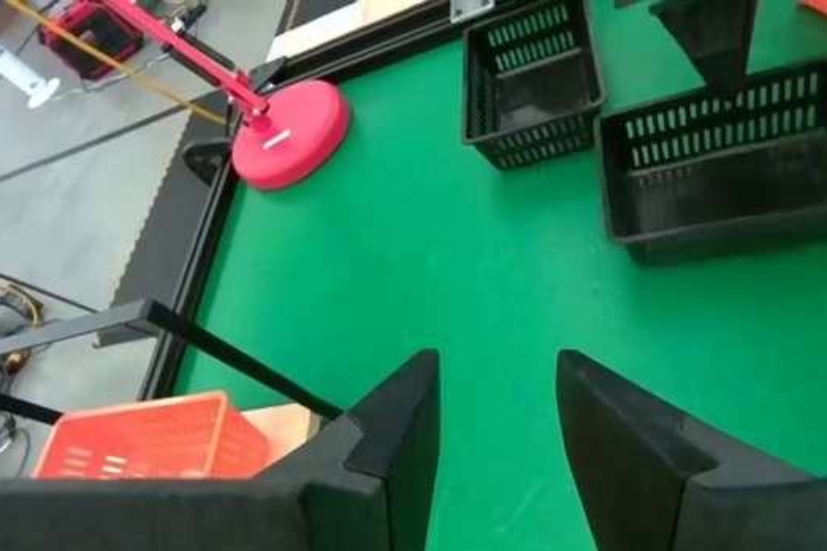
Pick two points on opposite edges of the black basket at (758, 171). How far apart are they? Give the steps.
True size ≈ 10.1 cm
Opposite edges: (739, 93), (774, 246)
Apparent size = √((774 - 739)² + (246 - 93)²) = 157 px
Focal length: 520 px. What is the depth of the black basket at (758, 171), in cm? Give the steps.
Distance from the camera = focal length · true size / apparent size = 520 · 10.1 / 157 = 33.5 cm
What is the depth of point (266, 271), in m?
0.503
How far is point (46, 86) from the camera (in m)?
3.550
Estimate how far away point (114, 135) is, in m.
2.876
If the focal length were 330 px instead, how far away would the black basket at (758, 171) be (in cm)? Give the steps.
Distance from the camera = focal length · true size / apparent size = 330 · 10.1 / 157 = 21.2 cm
